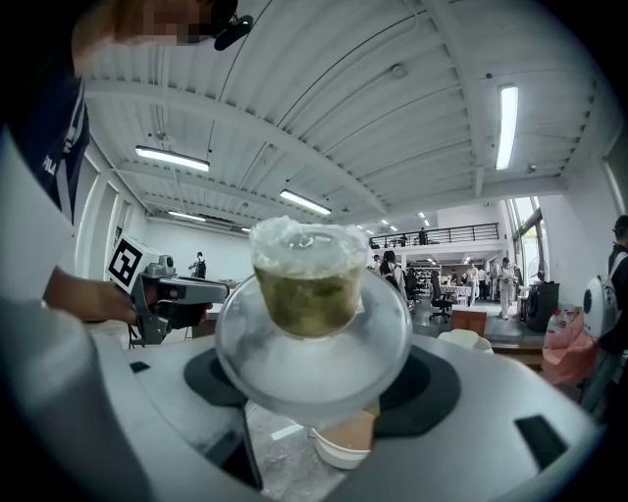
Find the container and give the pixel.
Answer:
(309, 283)

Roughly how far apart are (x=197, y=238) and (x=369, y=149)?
5862mm

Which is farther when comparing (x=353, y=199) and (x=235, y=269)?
(x=235, y=269)

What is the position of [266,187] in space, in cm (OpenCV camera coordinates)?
(-111.3, -141.8, 294.3)

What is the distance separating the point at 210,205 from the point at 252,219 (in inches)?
58.41

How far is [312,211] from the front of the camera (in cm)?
410.1

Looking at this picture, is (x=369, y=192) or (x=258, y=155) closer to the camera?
(x=258, y=155)

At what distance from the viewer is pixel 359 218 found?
3.90m

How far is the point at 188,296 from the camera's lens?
0.16m

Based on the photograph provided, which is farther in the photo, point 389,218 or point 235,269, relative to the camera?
point 235,269

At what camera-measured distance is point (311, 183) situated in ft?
9.01

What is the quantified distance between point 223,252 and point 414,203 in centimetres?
619.4

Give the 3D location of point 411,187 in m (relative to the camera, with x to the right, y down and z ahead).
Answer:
(1.799, -1.265, 2.433)

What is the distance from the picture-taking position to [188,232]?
4323 millimetres

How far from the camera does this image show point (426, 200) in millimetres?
2615

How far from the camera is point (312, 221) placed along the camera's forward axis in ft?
14.40

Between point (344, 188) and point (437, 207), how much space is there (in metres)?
1.95

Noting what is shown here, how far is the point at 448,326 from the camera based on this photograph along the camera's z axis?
87.49 inches
